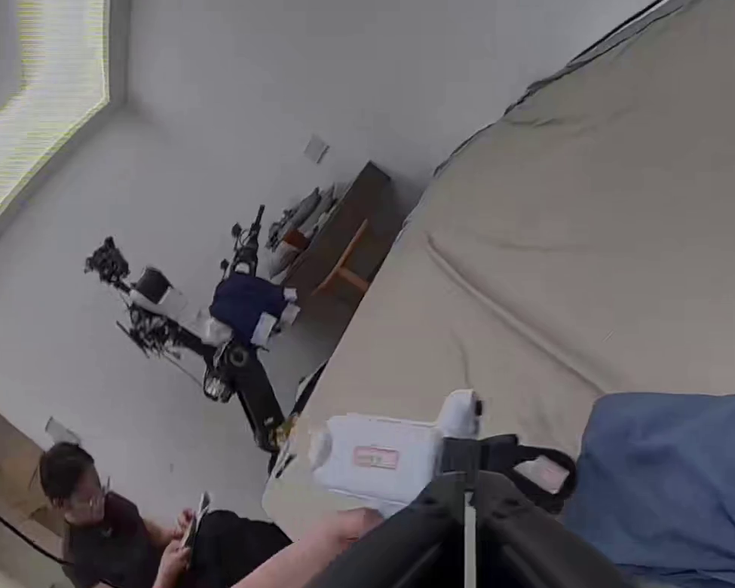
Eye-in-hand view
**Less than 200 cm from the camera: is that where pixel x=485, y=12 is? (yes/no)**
yes

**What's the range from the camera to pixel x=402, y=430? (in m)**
about 0.306 m

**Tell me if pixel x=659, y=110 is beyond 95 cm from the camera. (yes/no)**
no

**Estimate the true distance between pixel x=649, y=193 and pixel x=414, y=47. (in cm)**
about 122.6 cm

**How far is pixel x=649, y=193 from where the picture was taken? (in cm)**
about 46.1 cm

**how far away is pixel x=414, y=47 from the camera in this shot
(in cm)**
about 139.7 cm

